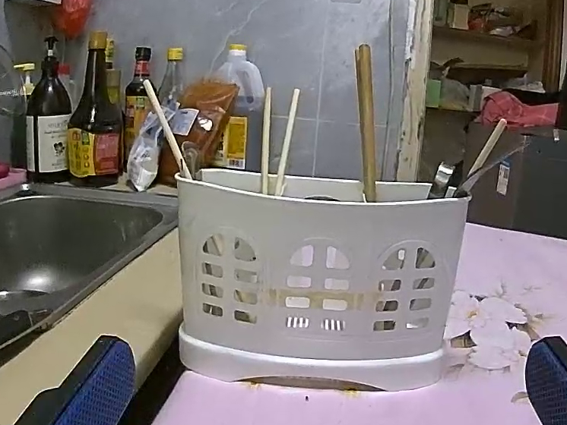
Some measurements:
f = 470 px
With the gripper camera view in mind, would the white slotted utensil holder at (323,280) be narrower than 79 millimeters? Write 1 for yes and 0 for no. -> 0
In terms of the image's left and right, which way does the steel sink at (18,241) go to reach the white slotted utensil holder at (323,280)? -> Right
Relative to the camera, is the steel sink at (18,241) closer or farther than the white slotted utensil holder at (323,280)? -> Farther
